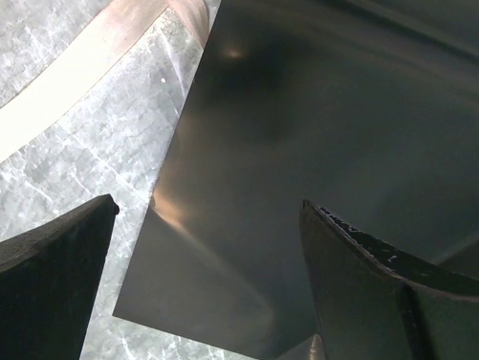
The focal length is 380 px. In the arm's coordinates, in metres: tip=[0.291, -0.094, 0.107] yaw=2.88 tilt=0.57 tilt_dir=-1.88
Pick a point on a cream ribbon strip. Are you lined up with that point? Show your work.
Cream ribbon strip: pixel (123, 21)
Going straight down, the gripper lands at: (206, 143)
Offset right in the picture ≈ -0.048 m
Offset up in the picture ≈ 0.074 m
Picture right, in the arm's axes = (cos(yaw), sin(yaw)) = (cos(2.88), sin(2.88)) = (-0.966, 0.259)
Picture up, in the arm's axes = (-sin(yaw), cos(yaw)) = (-0.259, -0.966)
Move = offset right · picture right + offset up · picture up = -0.048 · (-0.966, 0.259) + 0.074 · (-0.259, -0.966) = (0.027, -0.084) m
Goal = tip + move = (0.291, -0.094) + (0.027, -0.084) = (0.318, -0.178) m
Distance to move = √(0.027² + (-0.084)²) = 0.088 m
Lined up (within 0.02 m)? 0.088 ≥ 0.02, so no
